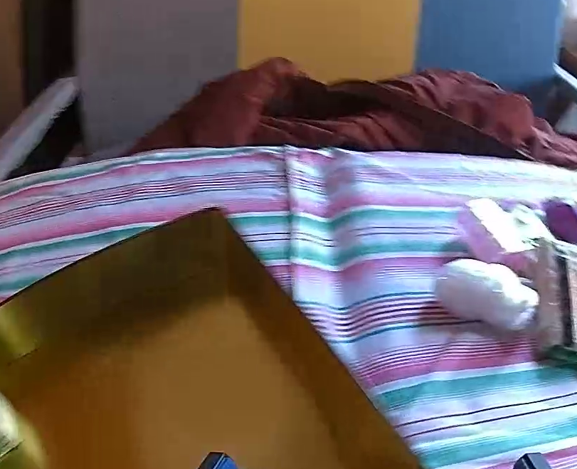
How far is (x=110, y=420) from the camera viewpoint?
0.801ft

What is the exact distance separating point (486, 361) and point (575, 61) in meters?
1.218

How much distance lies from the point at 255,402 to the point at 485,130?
19.75 inches

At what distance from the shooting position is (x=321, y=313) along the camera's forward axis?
30.4 centimetres

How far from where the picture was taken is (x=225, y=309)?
307mm

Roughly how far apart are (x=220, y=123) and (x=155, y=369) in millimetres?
376

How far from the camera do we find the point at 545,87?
3.021 ft

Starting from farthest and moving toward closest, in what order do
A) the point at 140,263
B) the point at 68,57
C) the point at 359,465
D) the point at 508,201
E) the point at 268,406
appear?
the point at 68,57
the point at 508,201
the point at 140,263
the point at 268,406
the point at 359,465

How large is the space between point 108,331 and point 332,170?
27.3 centimetres

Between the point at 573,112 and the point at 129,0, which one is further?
the point at 573,112

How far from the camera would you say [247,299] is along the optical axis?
0.307 metres

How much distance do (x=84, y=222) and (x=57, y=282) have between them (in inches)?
5.58

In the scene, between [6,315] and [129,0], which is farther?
[129,0]

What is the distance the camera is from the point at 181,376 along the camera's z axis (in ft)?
0.877

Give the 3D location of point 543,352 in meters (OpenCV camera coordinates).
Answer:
(0.180, 0.078, 0.263)

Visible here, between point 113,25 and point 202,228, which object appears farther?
point 113,25

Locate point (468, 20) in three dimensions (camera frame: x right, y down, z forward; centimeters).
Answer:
(36.9, -50.9, 85.5)

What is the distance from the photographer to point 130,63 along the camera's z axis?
2.913 ft

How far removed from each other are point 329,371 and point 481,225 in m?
0.188

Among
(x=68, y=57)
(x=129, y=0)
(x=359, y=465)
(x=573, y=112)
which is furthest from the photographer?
(x=573, y=112)

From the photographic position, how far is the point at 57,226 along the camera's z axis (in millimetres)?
407

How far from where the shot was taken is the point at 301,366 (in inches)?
10.32

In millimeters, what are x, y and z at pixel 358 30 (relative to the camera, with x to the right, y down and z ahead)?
(126, -447, 870)
